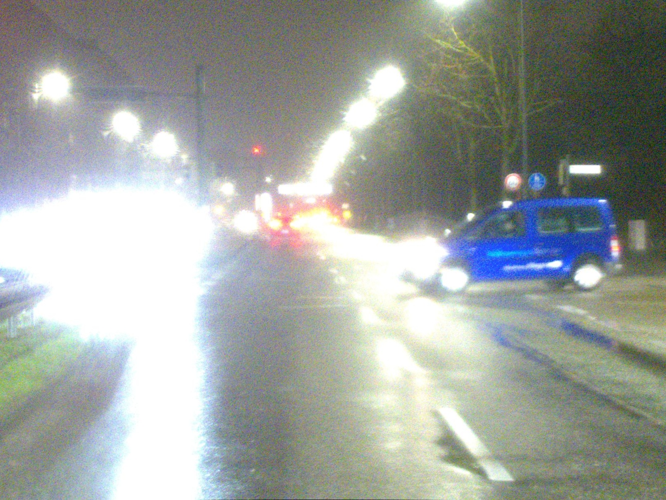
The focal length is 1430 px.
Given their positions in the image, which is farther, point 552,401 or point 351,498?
point 552,401

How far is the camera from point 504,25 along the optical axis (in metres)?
58.4

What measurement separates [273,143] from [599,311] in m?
21.0

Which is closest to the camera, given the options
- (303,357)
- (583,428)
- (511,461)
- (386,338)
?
(511,461)

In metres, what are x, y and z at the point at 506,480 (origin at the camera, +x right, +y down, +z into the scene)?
(1.04, 1.37, 8.55)

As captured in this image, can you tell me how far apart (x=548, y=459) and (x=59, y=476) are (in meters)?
3.12

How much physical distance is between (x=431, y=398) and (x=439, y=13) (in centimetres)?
4779

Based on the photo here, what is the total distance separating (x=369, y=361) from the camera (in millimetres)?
15141

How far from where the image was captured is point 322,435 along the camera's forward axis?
10271 mm

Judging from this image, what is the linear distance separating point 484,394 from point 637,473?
3.89 metres

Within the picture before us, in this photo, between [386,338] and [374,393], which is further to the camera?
[386,338]

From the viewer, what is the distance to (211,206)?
42.2m

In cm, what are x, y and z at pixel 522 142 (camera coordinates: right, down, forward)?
(701, -396, 5287)

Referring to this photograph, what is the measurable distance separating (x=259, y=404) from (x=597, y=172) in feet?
117

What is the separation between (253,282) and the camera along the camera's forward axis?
139 feet

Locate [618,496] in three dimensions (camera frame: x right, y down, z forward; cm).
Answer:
(165, 141, 826)

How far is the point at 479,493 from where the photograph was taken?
815 centimetres

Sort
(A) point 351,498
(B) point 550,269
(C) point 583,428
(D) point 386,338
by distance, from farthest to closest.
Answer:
(B) point 550,269, (D) point 386,338, (C) point 583,428, (A) point 351,498

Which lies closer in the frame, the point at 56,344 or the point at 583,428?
the point at 583,428

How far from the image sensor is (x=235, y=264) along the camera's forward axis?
42.3 m

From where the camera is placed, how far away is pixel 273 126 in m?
42.1

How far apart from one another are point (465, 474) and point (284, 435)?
194cm

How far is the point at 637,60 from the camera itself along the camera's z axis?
243ft
